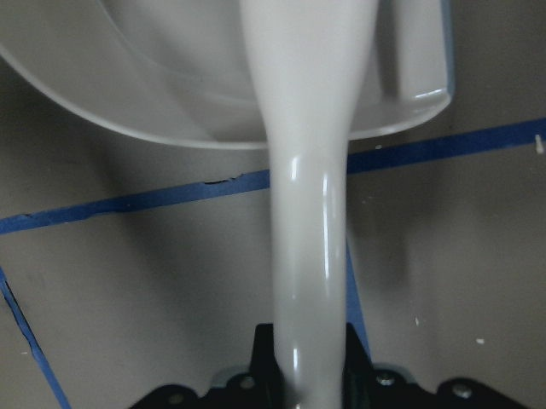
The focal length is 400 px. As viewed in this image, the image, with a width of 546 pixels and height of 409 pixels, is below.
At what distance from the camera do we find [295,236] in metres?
0.115

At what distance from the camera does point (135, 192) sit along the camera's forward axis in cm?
22.0

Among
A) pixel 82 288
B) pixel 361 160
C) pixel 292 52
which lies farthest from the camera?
pixel 82 288

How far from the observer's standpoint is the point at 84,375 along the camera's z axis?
285 mm

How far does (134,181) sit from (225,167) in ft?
0.179

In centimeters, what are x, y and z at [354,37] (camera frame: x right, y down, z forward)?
(2.2, -4.6, 11.0)

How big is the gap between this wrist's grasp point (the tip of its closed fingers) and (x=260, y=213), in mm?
73

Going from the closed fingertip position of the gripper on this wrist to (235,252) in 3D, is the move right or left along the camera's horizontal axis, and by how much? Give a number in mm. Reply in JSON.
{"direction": "left", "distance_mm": 34}

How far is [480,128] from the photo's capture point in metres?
0.167

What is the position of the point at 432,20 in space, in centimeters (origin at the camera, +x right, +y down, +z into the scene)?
(6.2, -7.2, 15.6)

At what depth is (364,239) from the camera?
0.647 feet

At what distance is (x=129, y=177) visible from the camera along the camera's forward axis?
0.217m

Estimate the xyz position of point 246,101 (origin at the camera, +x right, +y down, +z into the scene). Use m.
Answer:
(-0.012, -0.046, 0.176)

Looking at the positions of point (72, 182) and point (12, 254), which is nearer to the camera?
point (72, 182)

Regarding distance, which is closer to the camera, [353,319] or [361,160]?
[361,160]

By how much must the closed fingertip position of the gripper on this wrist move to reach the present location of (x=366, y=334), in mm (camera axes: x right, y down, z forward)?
(38, 13, 57)

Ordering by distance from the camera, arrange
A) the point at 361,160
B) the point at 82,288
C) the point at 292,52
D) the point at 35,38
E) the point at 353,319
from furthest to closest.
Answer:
the point at 82,288 → the point at 353,319 → the point at 361,160 → the point at 35,38 → the point at 292,52

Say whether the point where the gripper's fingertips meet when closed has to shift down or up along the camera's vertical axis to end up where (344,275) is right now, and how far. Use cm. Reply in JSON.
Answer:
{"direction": "up", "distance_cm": 3.6}

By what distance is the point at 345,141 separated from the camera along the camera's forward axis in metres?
0.116

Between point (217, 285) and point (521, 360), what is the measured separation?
0.164m

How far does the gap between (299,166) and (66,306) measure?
0.736 ft

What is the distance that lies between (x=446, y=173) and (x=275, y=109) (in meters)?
0.101

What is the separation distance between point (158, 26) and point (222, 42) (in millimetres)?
31

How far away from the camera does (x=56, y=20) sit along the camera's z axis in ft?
0.537

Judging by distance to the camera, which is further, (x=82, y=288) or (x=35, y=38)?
(x=82, y=288)

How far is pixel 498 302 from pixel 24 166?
0.267 m

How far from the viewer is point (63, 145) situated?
0.718ft
